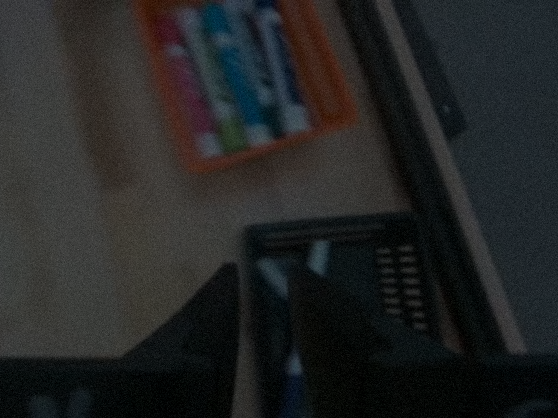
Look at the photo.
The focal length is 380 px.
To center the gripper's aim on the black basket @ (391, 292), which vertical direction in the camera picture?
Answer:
Down
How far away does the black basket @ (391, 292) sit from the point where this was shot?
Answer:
25.7 cm
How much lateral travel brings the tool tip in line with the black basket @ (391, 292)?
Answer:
Right by 10.2 cm
